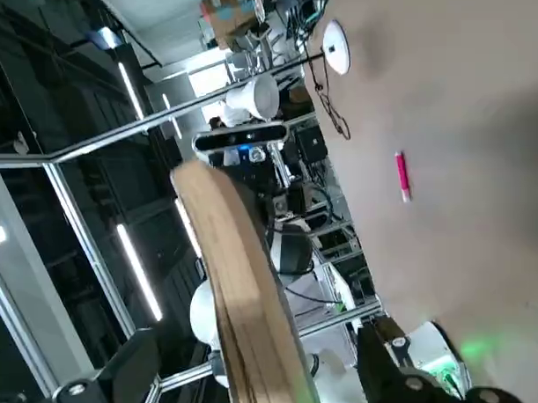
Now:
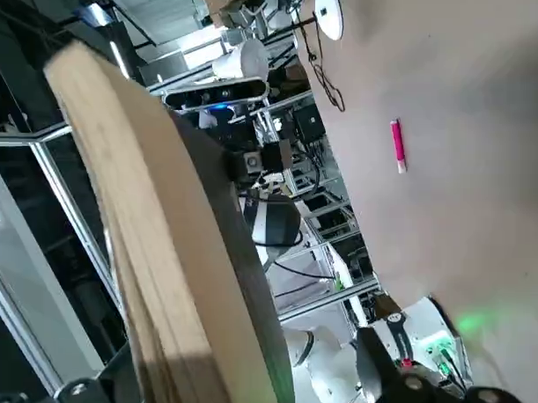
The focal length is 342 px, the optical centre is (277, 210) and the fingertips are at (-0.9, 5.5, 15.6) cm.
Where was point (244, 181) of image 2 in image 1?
[270, 220]
